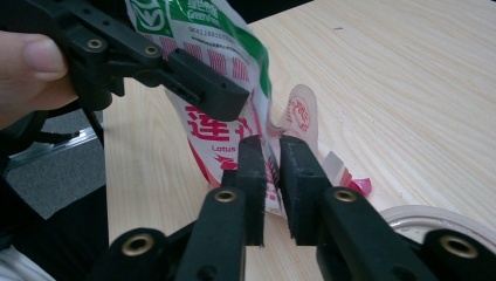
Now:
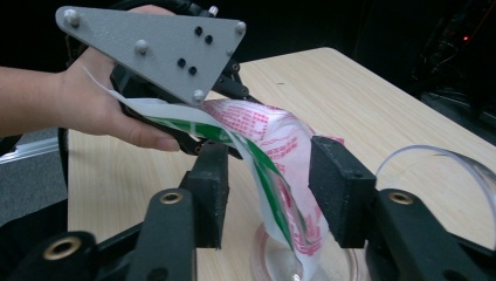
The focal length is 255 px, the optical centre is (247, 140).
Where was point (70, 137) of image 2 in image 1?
[103, 113]
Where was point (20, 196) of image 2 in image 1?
[88, 172]
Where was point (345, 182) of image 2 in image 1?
on the gripper
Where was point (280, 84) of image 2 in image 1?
[337, 29]
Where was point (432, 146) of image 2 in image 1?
out of view
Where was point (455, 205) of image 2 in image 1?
out of view
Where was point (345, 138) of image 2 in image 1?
[437, 89]
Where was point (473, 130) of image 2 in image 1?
out of view
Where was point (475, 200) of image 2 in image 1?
out of view
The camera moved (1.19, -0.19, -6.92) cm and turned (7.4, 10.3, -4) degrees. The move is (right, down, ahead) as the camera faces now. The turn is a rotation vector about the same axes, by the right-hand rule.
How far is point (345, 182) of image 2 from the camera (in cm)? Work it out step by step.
Same point in image 1: it moves with the camera, so can't triangulate
Depth ≈ 7.2 cm
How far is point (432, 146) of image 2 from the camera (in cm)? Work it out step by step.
Same point in image 1: out of view, so can't triangulate
Depth ≈ 38.4 cm
